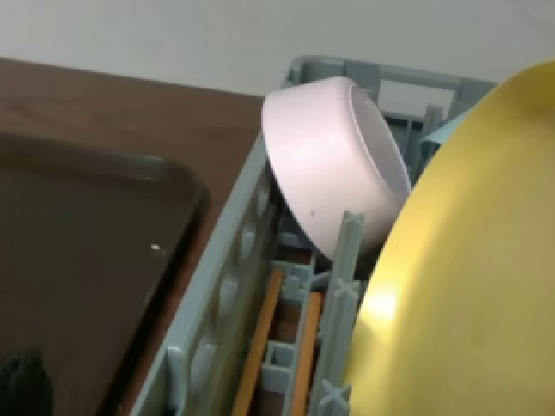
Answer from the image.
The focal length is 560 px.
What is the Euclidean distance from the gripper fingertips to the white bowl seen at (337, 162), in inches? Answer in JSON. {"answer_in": 8.2}
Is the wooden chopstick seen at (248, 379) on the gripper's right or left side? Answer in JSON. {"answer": "left"}
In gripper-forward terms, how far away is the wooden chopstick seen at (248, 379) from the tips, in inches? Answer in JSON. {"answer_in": 5.5}
